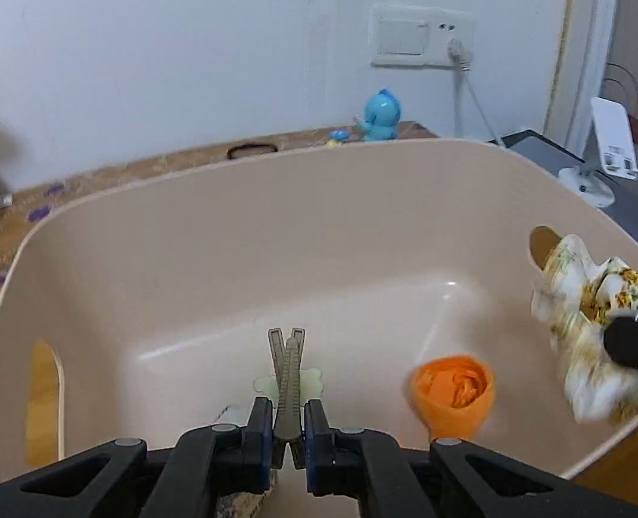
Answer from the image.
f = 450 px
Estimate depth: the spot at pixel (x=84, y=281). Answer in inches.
9.1
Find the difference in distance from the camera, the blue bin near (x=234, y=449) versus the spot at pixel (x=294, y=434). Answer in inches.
Not in view.
